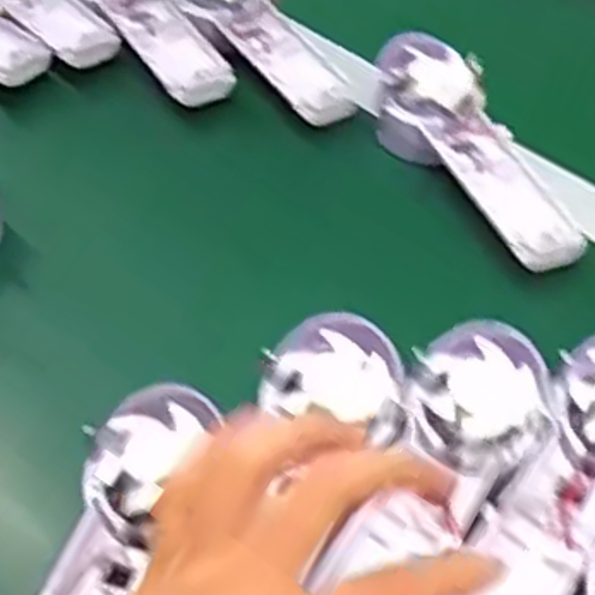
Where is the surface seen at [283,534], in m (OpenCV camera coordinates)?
(-0.004, 0.072, 0.317)

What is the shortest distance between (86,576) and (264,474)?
12.5cm

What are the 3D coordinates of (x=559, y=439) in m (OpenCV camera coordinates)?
(0.119, 0.065, 0.459)

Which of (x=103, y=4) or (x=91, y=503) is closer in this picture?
(x=91, y=503)

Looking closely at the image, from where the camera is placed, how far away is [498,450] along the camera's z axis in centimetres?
45.3

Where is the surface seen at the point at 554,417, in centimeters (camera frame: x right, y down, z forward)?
(11.6, 5.4, 45.6)

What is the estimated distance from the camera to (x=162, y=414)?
0.457 m

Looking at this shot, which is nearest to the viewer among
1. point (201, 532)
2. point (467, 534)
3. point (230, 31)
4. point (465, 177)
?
point (201, 532)

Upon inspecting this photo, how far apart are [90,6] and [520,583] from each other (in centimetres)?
49.0

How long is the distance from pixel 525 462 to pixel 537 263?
0.122 metres

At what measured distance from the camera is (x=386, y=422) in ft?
1.496

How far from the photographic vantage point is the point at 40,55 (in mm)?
674

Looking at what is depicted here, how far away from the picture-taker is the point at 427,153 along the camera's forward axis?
0.604 metres

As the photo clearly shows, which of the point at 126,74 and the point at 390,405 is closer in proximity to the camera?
the point at 390,405

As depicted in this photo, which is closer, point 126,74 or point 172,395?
point 172,395

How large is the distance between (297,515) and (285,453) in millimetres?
26

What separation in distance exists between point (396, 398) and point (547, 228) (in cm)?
14.4

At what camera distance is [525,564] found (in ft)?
1.404

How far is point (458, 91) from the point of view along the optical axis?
604mm

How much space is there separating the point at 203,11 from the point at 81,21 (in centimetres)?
8.5

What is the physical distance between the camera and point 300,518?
318 millimetres

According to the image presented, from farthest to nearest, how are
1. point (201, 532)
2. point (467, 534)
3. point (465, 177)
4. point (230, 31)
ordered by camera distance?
point (230, 31), point (465, 177), point (467, 534), point (201, 532)

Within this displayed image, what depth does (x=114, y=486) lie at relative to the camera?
437mm
